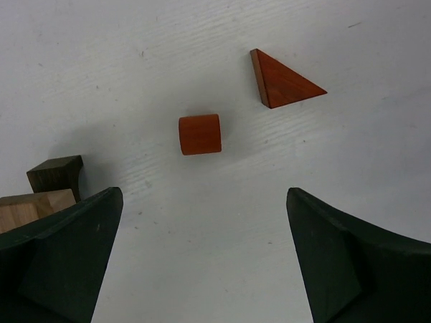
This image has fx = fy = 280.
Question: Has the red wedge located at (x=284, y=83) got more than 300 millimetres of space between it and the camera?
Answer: no

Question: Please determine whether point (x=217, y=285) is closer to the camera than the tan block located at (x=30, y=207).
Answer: no

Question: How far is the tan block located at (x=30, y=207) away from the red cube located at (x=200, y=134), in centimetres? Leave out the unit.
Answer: 11.7

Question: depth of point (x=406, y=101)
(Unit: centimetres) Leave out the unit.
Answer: 23.9

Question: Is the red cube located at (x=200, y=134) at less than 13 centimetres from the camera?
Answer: no

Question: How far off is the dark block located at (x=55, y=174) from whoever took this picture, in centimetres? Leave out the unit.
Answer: 20.6

